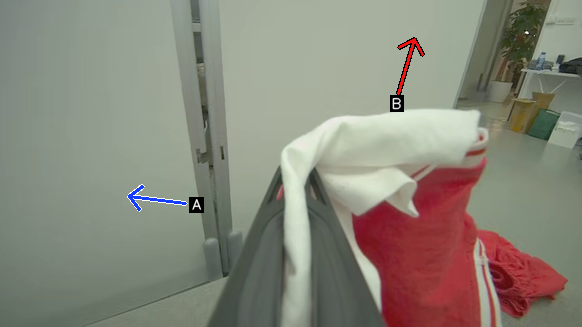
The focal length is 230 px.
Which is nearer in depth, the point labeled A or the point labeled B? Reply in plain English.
Closer: the point labeled A
